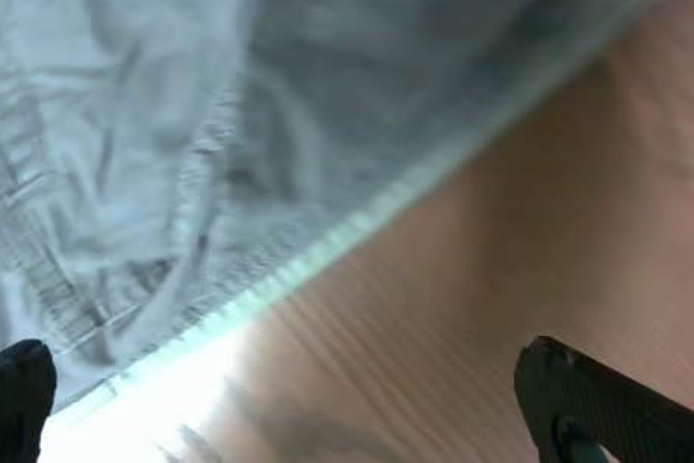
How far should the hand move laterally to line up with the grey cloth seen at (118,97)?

6.8 centimetres to the left, roughly.

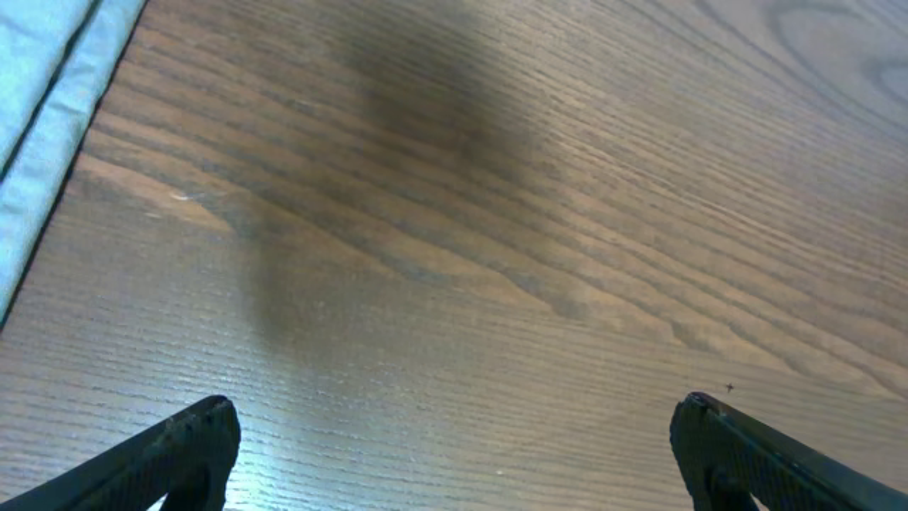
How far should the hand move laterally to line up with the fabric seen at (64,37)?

15.5 centimetres to the left, roughly.

